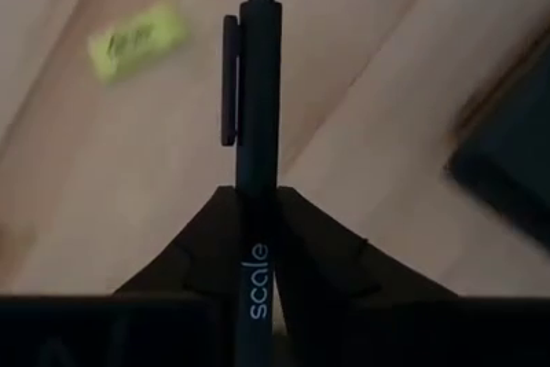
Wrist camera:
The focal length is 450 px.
### Using a camera frame where z increases straight out from the lens, is the z value of the slim black pen at pixel (x=256, y=143) larger than that of the small yellow flat eraser at pixel (x=139, y=39)?
no

### Suppose the robot is aiming for the small yellow flat eraser at pixel (x=139, y=39) but is positioned above the slim black pen at pixel (x=256, y=143) by mistake. To fix this, should it move left or right?
left

### If the arm must grab whichever item is horizontally nearer the left edge of the image, which does it take, the small yellow flat eraser at pixel (x=139, y=39) or the slim black pen at pixel (x=256, y=143)?
the small yellow flat eraser

